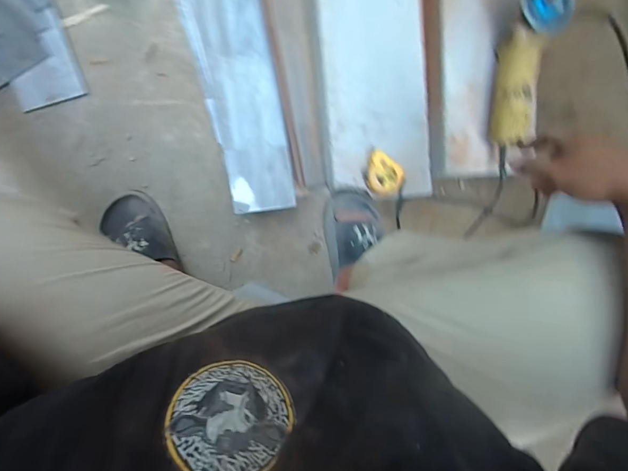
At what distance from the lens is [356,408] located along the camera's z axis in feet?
0.814

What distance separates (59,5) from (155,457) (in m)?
0.781

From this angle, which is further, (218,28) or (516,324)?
(218,28)

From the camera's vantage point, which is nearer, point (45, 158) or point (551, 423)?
point (551, 423)

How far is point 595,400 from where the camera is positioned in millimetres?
366

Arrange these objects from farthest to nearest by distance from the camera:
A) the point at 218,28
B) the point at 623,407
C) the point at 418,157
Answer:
the point at 418,157
the point at 218,28
the point at 623,407

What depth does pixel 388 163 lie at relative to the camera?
0.649 metres

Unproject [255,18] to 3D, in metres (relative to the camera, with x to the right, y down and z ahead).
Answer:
(-0.106, -0.385, 0.607)

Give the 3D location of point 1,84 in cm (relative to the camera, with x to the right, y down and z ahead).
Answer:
(-56.4, -27.2, 59.0)

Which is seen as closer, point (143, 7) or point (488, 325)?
point (488, 325)

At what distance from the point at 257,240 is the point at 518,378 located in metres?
0.499

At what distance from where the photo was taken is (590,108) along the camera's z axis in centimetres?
83.2

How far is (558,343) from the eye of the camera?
371mm

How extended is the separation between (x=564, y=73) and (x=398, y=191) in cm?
53.7

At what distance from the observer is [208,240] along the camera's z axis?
701mm

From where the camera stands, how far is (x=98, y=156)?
63.9cm

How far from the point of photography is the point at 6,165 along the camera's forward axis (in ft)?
1.999

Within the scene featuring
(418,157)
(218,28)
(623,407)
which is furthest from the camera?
(418,157)

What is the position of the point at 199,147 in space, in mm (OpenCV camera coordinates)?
(-231, -177, 677)

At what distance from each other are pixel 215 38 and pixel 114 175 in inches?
12.57

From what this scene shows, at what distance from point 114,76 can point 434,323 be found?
0.698 metres

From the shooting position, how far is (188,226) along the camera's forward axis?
0.686 meters

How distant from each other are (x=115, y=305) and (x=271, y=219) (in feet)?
1.416
